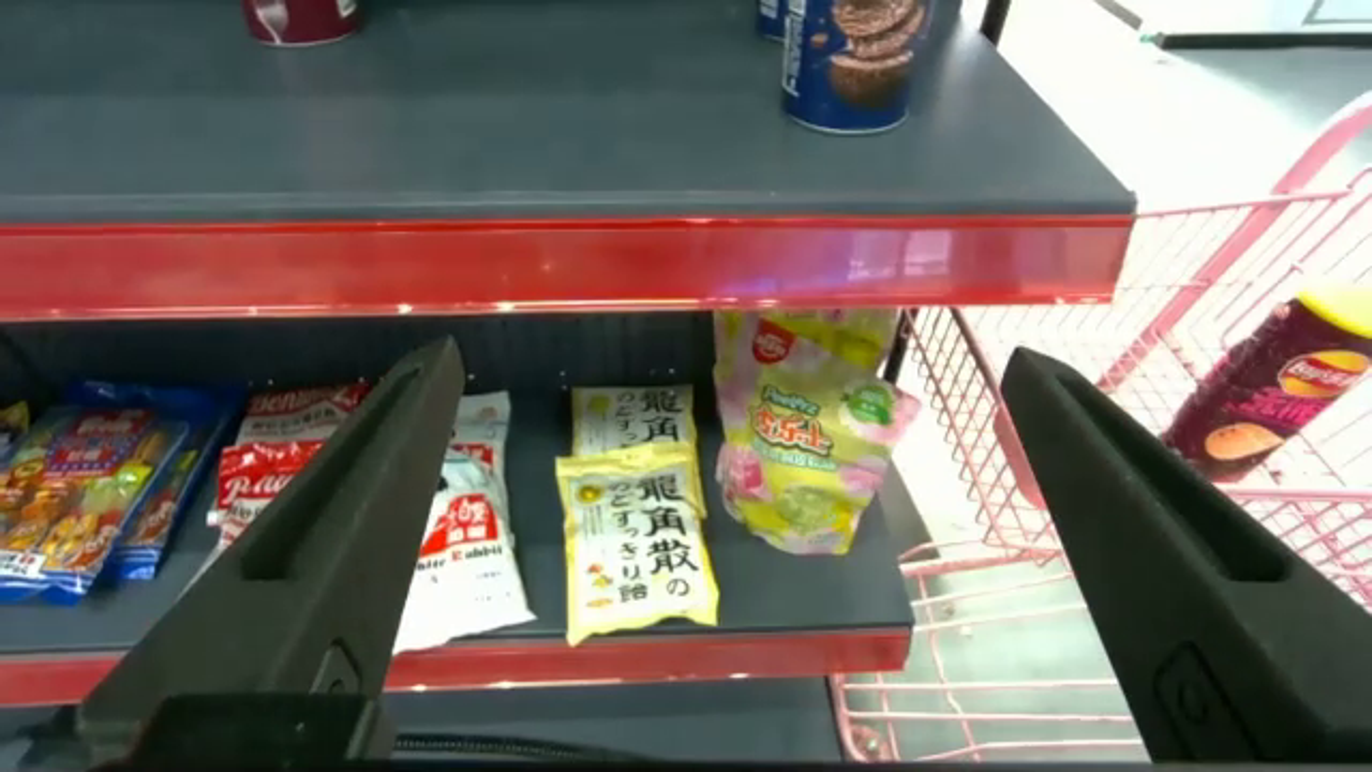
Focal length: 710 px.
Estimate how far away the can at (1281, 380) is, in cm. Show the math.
Actual size ≈ 7.7 cm
Edges: (1245, 339), (1313, 417)
Apparent size = √((1313 − 1245)² + (417 − 339)²) = 103 px
Depth = focal length × actual size ÷ apparent size = 710 × 7.7 ÷ 103 = 53.1 cm
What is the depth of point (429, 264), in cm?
29.1
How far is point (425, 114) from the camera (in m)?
0.357
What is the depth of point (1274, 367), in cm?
50.5
